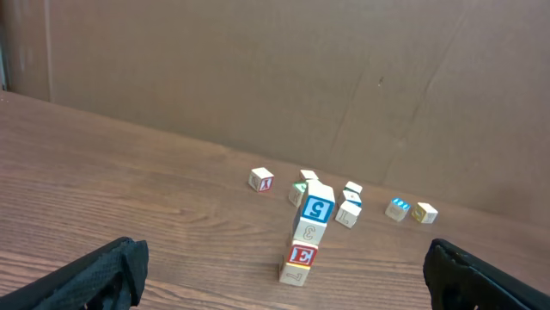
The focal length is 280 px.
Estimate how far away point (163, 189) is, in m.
0.430
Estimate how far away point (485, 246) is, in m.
0.537
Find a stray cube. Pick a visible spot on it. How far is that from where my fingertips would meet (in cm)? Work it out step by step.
Where the fingertips would meet: pixel (273, 254), depth ~ 9.5 cm
Stray cube: pixel (348, 211), depth ~ 46.4 cm
Ahead = object depth - fingertip depth = 46.4 - 9.5 = 36.9 cm
Right of the fingertips ~ 12.1 cm
Down from the fingertips ~ 5.9 cm
Straight-line distance = sqrt(ahead**2 + right**2 + down**2) = sqrt(36.9**2 + 12.1**2 + 5.9**2) = 39.3 cm
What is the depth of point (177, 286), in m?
0.289
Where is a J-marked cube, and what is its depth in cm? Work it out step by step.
Position in the image: (260, 179)
Edges: (258, 191), (263, 167)
Size in pixels = sqrt((263 - 258)**2 + (191 - 167)**2) = 25 px
Actual size ~ 4.6 cm
Distance from the camera = focal length * actual size / size in pixels = 280 * 4.6 / 25 = 51.5 cm
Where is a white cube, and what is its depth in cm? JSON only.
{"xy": [352, 186], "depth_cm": 55.1}
